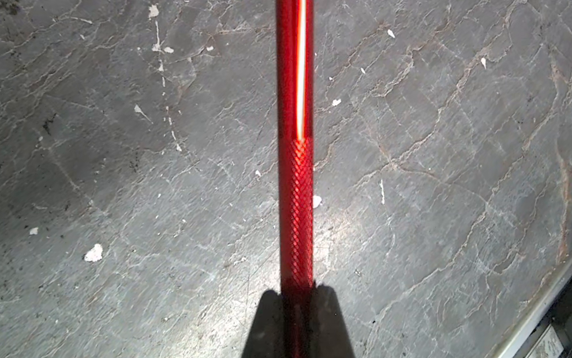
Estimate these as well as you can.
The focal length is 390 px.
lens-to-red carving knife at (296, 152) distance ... 7.6 cm
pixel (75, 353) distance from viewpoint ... 19.5 cm
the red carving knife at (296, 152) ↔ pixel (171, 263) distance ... 14.8 cm
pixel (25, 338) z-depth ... 18.8 cm
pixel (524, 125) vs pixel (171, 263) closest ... pixel (171, 263)
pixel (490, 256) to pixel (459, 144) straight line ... 7.5 cm
